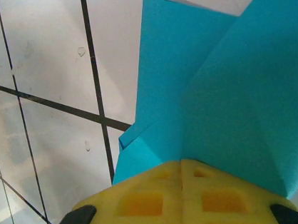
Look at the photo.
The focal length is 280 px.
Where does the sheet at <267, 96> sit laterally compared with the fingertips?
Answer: Should be 19 mm right.
